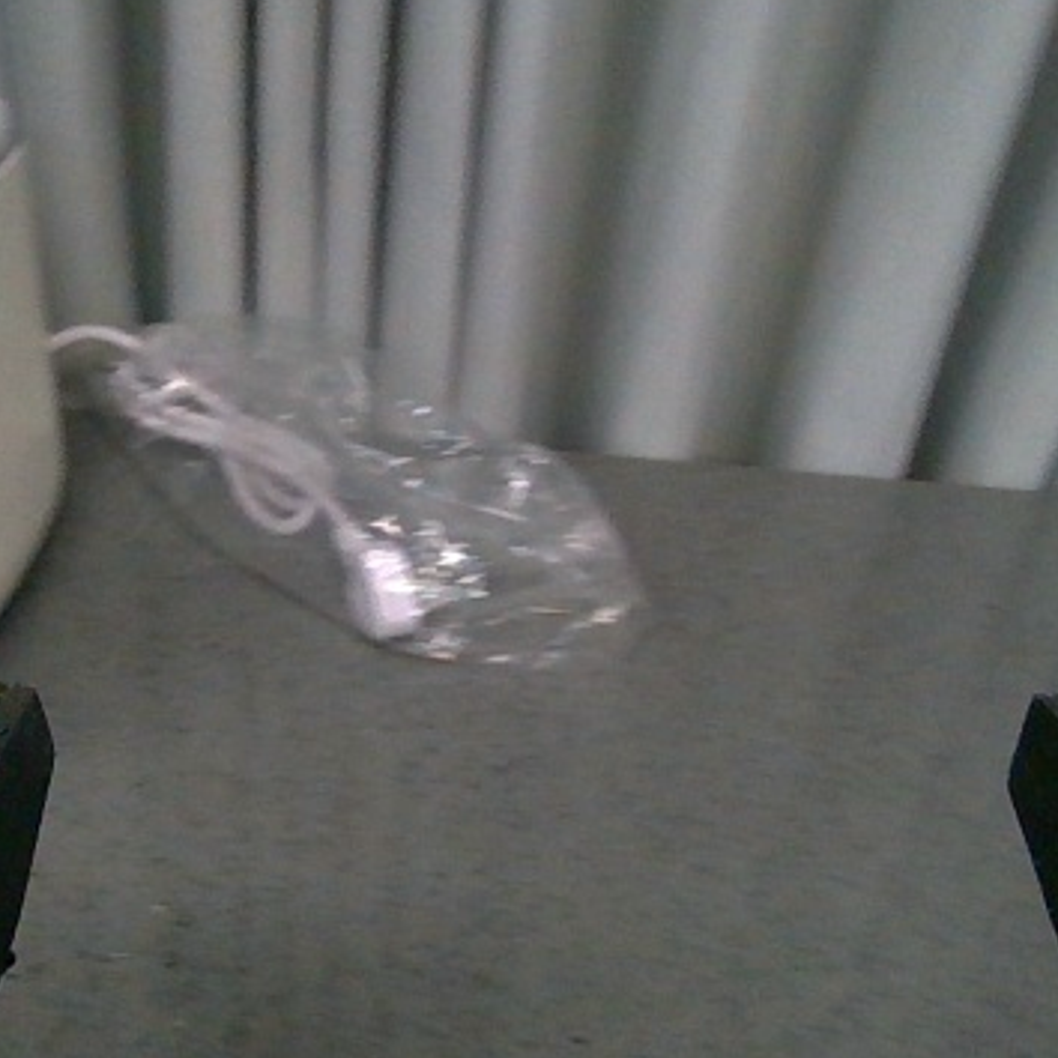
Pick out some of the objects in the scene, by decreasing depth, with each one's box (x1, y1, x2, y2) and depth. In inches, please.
white power cord: [51, 326, 424, 640], 19.4 in
clear plastic bag: [105, 320, 643, 666], 17.4 in

